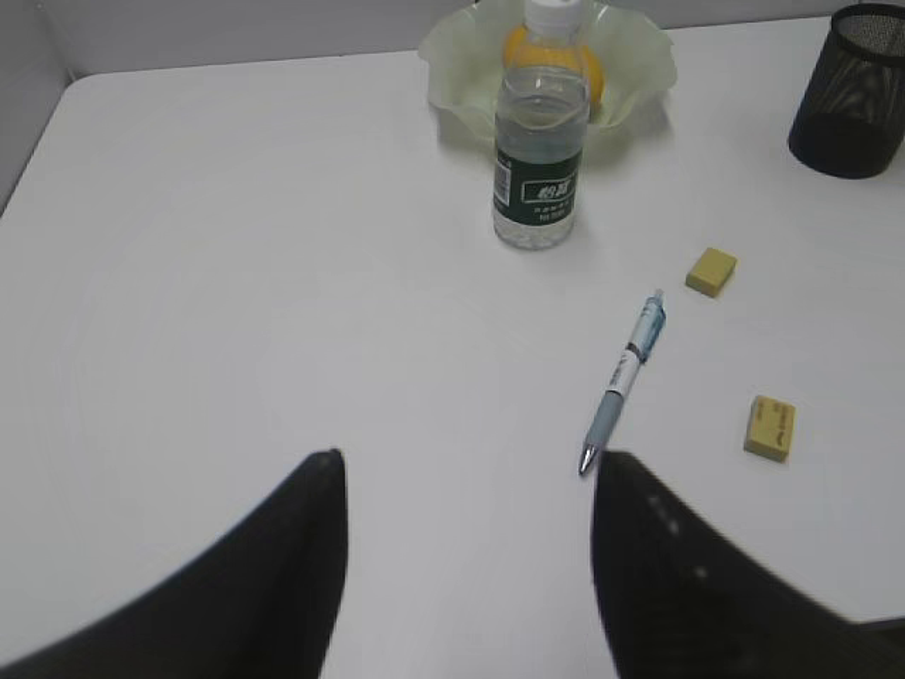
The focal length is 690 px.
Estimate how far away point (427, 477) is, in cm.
38.4
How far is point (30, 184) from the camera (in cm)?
56.9
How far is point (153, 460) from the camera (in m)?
0.398
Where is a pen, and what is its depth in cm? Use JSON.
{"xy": [652, 318], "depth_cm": 44.7}
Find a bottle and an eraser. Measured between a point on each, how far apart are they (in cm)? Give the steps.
Bottle: pixel (542, 102), depth ≈ 42.2 cm
Eraser: pixel (771, 423), depth ≈ 38.8 cm
Difference in the image plane ≈ 22.5 cm
Depth difference = 42.2 − 38.8 = 3.4 cm
Total distance = √(difference in the image plane² + depth difference²) = √(22.5² + 3.4²) = 22.8 cm
